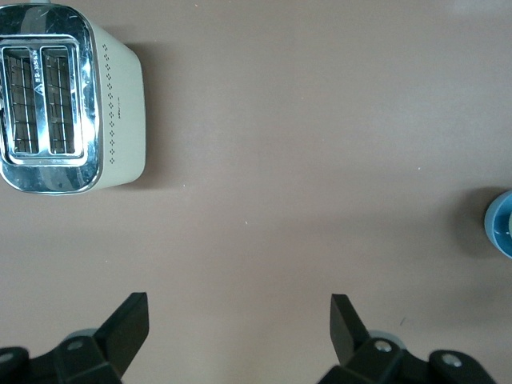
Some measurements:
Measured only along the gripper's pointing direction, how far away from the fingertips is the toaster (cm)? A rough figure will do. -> 27 cm
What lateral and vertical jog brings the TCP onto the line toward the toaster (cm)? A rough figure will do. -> left 24 cm, up 15 cm
